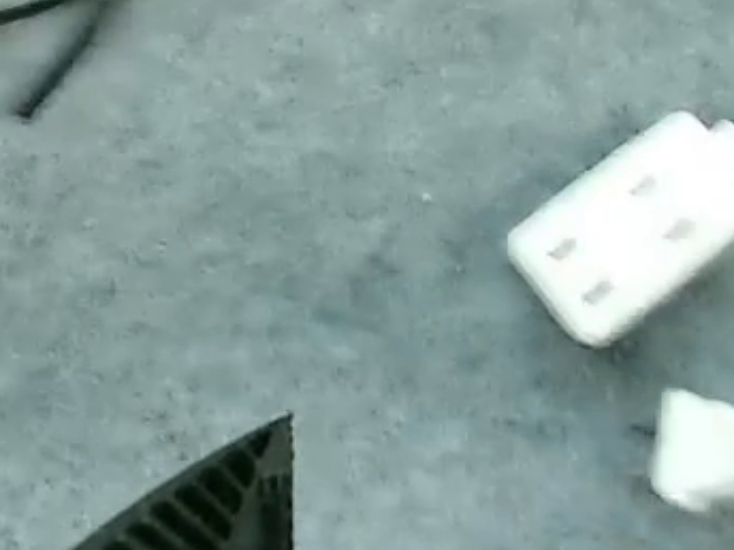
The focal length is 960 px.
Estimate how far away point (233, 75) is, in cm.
23.8
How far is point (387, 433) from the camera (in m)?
0.24
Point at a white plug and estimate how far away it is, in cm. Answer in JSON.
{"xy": [624, 237], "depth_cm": 20.6}
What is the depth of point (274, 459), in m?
0.13
